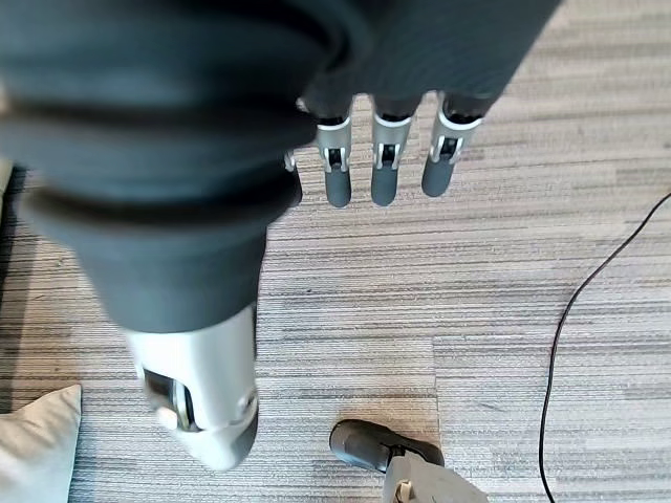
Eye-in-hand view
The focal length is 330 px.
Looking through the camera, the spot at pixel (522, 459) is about 51 cm away.
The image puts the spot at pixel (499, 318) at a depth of 55 cm.
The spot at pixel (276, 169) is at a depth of 6 cm.
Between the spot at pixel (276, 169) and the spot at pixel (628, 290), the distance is 69 cm.
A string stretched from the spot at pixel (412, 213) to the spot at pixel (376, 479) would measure 45 cm.
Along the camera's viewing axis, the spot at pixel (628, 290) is 53 cm out.
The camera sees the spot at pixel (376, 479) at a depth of 54 cm.
